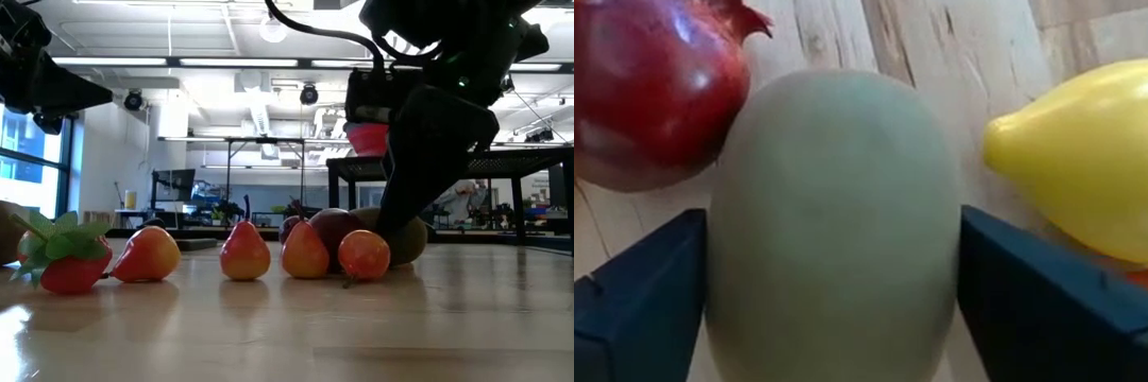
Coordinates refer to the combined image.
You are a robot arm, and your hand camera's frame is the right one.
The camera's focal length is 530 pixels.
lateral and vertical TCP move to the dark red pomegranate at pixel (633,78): Left by 4.0 cm; up by 3.0 cm
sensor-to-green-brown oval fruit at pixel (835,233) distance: 8.6 cm
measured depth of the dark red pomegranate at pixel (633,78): 10.1 cm
